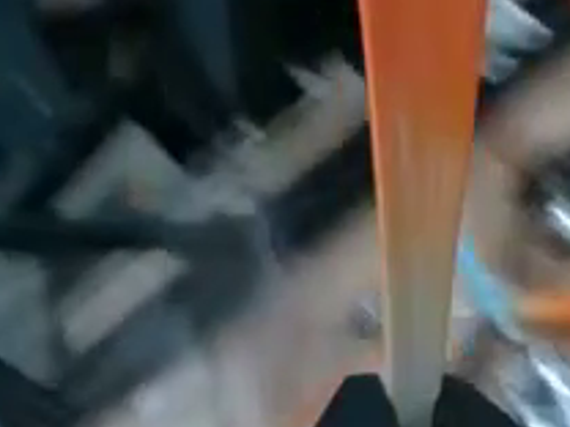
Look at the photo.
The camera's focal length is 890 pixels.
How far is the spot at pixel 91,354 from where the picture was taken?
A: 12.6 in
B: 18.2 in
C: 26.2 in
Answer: C
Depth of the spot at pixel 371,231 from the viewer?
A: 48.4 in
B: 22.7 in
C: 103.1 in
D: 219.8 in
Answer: B
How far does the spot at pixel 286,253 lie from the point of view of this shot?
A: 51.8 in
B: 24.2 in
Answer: B
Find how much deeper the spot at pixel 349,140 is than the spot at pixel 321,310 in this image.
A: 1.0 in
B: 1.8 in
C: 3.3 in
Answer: C
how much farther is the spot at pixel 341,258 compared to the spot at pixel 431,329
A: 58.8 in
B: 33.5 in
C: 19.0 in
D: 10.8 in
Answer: C
